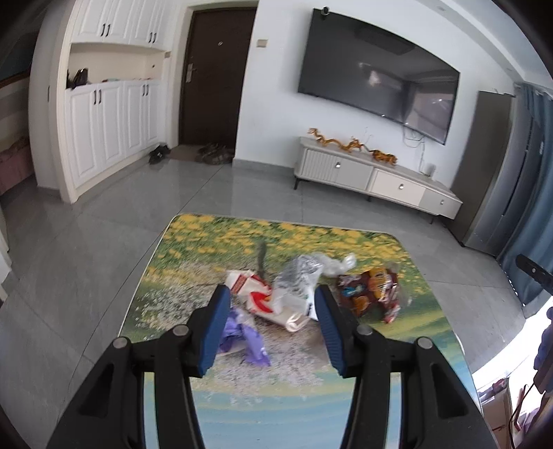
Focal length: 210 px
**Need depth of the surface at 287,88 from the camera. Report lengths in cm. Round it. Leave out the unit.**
159

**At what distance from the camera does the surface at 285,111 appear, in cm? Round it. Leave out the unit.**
171

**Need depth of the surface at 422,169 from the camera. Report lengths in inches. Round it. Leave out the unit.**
71

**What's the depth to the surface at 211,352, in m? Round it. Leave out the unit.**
0.07

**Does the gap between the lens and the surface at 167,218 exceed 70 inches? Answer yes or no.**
No

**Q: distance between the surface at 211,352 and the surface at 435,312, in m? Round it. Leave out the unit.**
0.45

